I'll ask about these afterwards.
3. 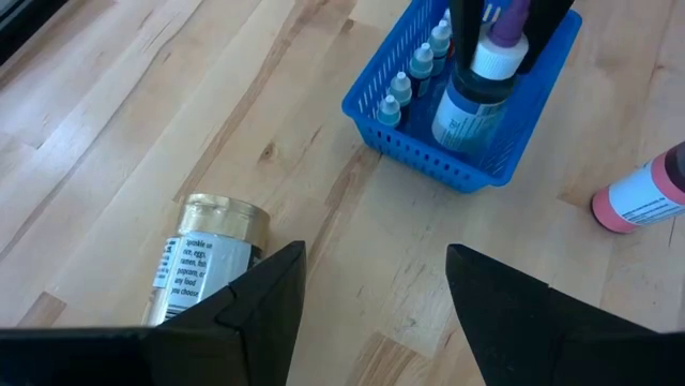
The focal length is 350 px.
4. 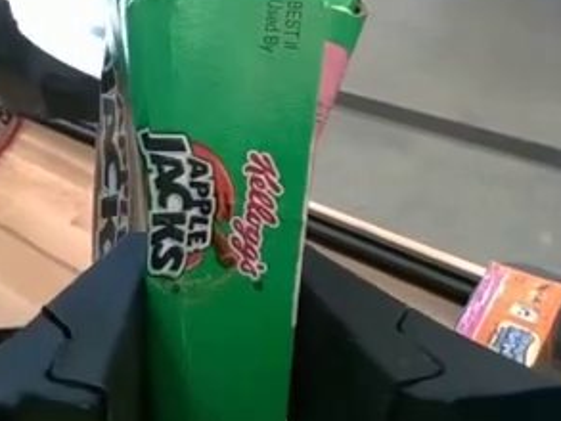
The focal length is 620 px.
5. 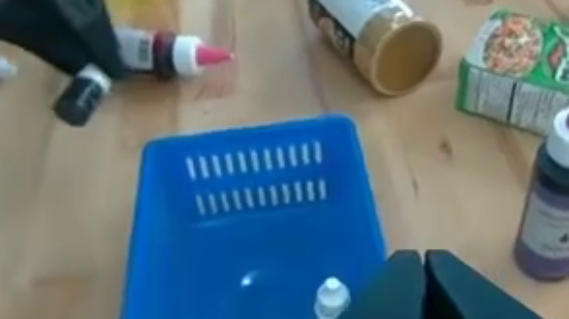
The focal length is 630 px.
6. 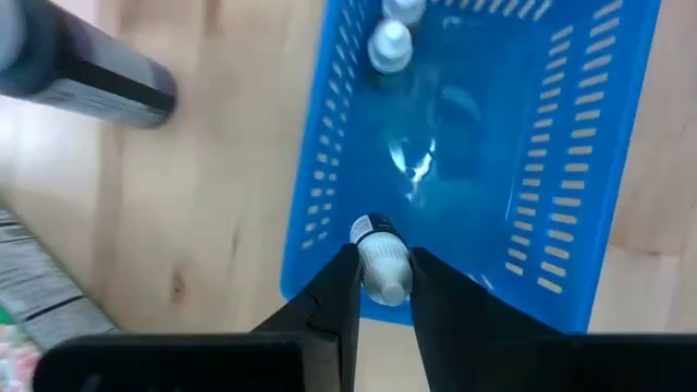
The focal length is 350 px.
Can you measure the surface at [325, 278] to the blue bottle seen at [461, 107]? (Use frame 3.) About 0.141 metres
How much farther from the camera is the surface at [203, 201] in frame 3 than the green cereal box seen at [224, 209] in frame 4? 0.121 metres
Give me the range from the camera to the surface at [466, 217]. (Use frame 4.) About 1.695 metres
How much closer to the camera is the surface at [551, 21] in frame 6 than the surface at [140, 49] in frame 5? 0.307 metres
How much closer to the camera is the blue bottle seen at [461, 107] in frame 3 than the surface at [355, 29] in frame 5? 0.232 metres
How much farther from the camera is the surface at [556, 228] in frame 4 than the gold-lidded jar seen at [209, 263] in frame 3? 1.460 metres
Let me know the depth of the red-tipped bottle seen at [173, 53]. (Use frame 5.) About 0.468 metres
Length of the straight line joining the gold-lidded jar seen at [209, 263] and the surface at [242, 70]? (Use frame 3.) About 0.191 metres
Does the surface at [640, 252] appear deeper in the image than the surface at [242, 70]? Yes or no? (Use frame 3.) No
